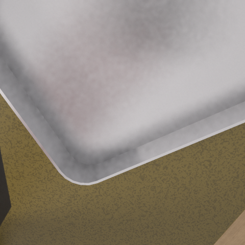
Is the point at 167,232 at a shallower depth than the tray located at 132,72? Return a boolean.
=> False
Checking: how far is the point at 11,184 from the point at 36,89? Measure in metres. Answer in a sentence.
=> The real-world distance between the point at 11,184 and the point at 36,89 is approximately 0.098 m.
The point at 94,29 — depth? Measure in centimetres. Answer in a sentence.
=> The camera sees the point at 94,29 at a depth of 20.3 cm.
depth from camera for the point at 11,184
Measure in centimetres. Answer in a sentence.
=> Relative to the camera, the point at 11,184 sits at a depth of 27.0 cm.
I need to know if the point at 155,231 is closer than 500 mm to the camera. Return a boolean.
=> True
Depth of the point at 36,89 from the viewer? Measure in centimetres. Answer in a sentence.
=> The camera is separated from the point at 36,89 by 22.5 cm.
